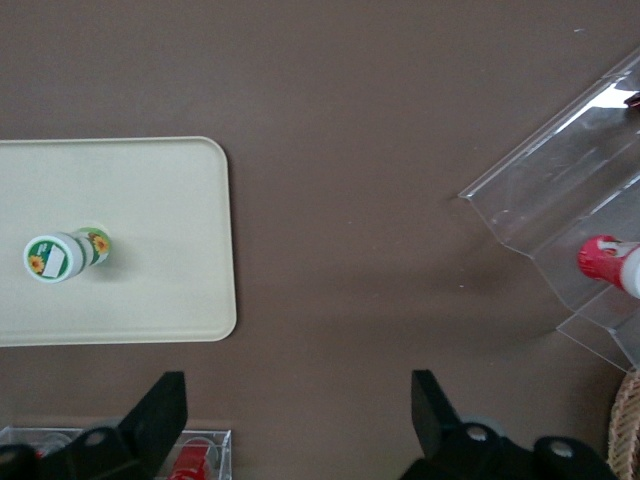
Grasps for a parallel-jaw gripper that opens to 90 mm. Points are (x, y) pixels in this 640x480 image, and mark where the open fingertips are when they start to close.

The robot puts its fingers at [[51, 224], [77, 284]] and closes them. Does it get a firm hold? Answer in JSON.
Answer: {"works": true}

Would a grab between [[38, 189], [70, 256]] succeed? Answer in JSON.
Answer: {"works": false, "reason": "finger_hits_object"}

